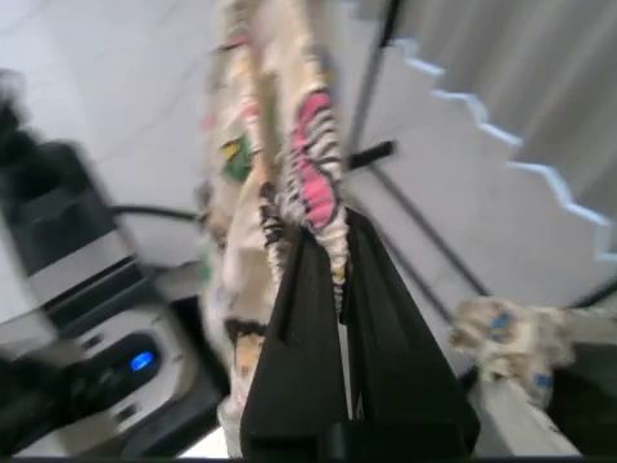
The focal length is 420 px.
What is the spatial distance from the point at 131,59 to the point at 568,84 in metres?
1.480

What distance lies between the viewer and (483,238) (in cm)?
129.5

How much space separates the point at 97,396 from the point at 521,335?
0.548m

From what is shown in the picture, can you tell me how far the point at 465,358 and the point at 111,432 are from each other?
2.877 feet

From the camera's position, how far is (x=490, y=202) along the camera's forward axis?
4.517ft

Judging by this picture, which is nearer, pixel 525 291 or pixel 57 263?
pixel 57 263

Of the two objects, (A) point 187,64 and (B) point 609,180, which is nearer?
(B) point 609,180

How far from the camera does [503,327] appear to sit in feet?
1.853

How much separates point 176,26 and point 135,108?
1.640 feet

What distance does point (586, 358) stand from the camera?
863 millimetres

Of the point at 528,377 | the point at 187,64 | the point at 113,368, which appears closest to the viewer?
the point at 113,368

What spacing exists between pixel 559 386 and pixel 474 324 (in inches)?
20.31

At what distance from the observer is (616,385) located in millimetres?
873

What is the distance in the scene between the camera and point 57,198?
1.974 ft

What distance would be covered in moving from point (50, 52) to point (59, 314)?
1.400 metres

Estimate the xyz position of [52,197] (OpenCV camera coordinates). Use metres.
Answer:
(-0.383, -0.051, 0.603)

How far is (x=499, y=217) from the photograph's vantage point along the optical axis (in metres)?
1.347

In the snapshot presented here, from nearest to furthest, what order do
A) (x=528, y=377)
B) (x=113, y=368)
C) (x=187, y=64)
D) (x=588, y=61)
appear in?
(x=113, y=368) → (x=528, y=377) → (x=588, y=61) → (x=187, y=64)

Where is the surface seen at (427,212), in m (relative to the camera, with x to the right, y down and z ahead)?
(0.374, -0.059, 1.323)

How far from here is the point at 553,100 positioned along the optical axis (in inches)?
51.55

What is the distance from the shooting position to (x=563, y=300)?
1.208 m

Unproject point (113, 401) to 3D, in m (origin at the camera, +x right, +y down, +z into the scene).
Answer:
(-0.235, 0.205, 0.488)

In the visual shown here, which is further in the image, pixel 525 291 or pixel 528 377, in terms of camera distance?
pixel 525 291
